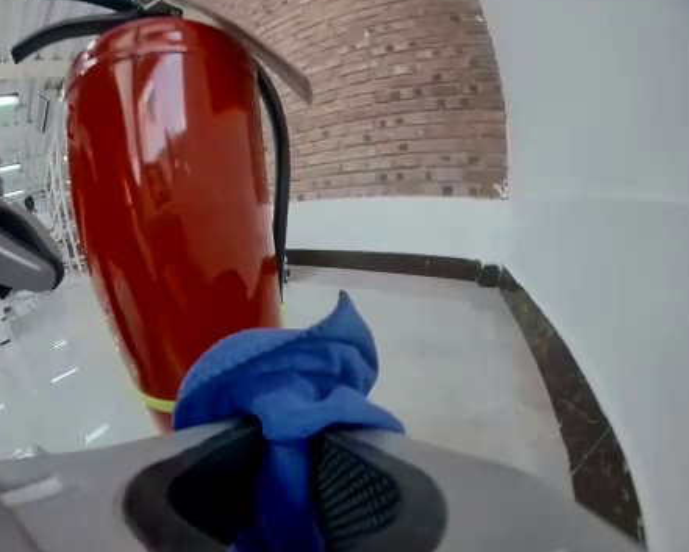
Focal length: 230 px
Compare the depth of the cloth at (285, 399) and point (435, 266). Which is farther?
Point (435, 266)
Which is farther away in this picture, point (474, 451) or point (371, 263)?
Point (371, 263)
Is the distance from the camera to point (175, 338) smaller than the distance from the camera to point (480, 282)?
Yep
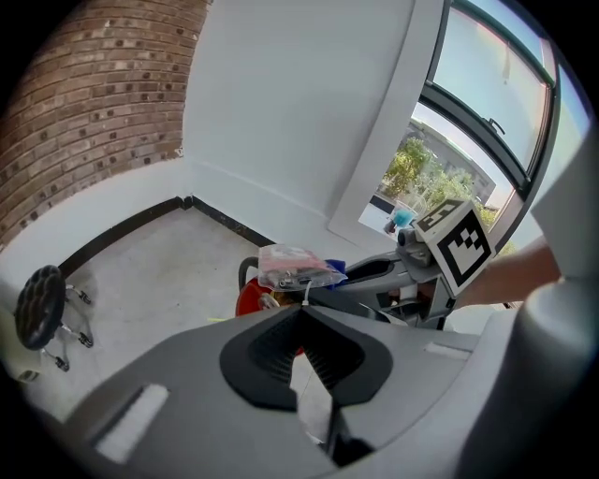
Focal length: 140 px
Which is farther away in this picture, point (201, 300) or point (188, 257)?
Point (188, 257)
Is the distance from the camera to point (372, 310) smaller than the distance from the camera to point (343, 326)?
Nope
